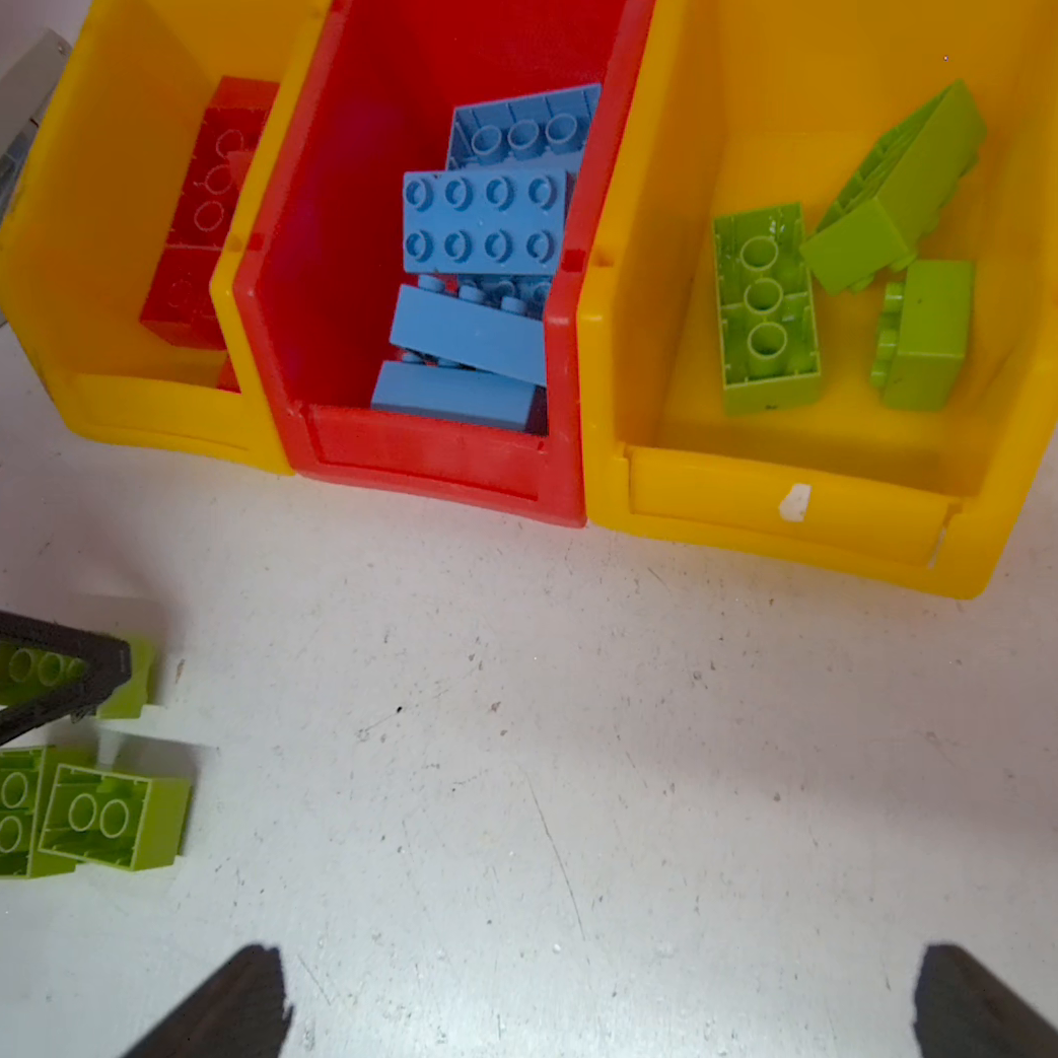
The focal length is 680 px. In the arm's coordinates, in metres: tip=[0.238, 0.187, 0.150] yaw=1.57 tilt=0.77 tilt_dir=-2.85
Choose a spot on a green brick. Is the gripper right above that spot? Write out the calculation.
Green brick: pixel (768, 333)
Spot straight below the gripper: (702, 870)
Error right in the image ≈ 0.033 m
Error up in the image ≈ 0.165 m
Image right, in the arm's axes = (cos(yaw), sin(yaw)) = (cos(1.57), sin(1.57)) = (0.001, 1.000)
Image up, in the arm's axes = (-sin(yaw), cos(yaw)) = (-1.000, 0.001)
Move = error right · image right + error up · image up = 0.033 · (0.001, 1.000) + 0.165 · (-1.000, 0.001) = (-0.165, 0.033) m
Goal = tip + move = (0.238, 0.187) + (-0.165, 0.033) = (0.073, 0.220) m
Length of the move = √((-0.165)² + 0.033²) = 0.168 m
Lined up (within 0.02 m)? 0.168 ≥ 0.02, so no
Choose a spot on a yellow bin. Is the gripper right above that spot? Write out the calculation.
Yellow bin: pixel (782, 75)
Spot straight below the gripper: (702, 870)
Error right in the image ≈ 0.045 m
Error up in the image ≈ 0.255 m
Image right, in the arm's axes = (cos(yaw), sin(yaw)) = (cos(1.57), sin(1.57)) = (0.001, 1.000)
Image up, in the arm's axes = (-sin(yaw), cos(yaw)) = (-1.000, 0.001)
Move = error right · image right + error up · image up = 0.045 · (0.001, 1.000) + 0.255 · (-1.000, 0.001) = (-0.255, 0.045) m
Goal = tip + move = (0.238, 0.187) + (-0.255, 0.045) = (-0.017, 0.232) m
Length of the move = √((-0.255)² + 0.045²) = 0.259 m
Lined up (within 0.02 m)? 0.259 ≥ 0.02, so no
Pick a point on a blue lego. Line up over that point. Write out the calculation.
Blue lego: pixel (471, 333)
Spot straight below the gripper: (702, 870)
Error right in the image ≈ -0.065 m
Error up in the image ≈ 0.166 m
Image right, in the arm's axes = (cos(yaw), sin(yaw)) = (cos(1.57), sin(1.57)) = (0.001, 1.000)
Image up, in the arm's axes = (-sin(yaw), cos(yaw)) = (-1.000, 0.001)
Move = error right · image right + error up · image up = -0.065 · (0.001, 1.000) + 0.166 · (-1.000, 0.001) = (-0.166, -0.065) m
Goal = tip + move = (0.238, 0.187) + (-0.166, -0.065) = (0.072, 0.122) m
Length of the move = √((-0.166)² + (-0.065)²) = 0.178 m
Lined up before the move (within 0.02 m)? 0.178 ≥ 0.02, so no
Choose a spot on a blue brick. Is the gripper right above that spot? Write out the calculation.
Blue brick: pixel (478, 219)
Spot straight below the gripper: (702, 870)
Error right in the image ≈ -0.064 m
Error up in the image ≈ 0.208 m
Image right, in the arm's axes = (cos(yaw), sin(yaw)) = (cos(1.57), sin(1.57)) = (0.001, 1.000)
Image up, in the arm's axes = (-sin(yaw), cos(yaw)) = (-1.000, 0.001)
Move = error right · image right + error up · image up = -0.064 · (0.001, 1.000) + 0.208 · (-1.000, 0.001) = (-0.208, -0.064) m
Goal = tip + move = (0.238, 0.187) + (-0.208, -0.064) = (0.030, 0.123) m
Length of the move = √((-0.208)² + (-0.064)²) = 0.218 m
Lined up (within 0.02 m)? 0.218 ≥ 0.02, so no
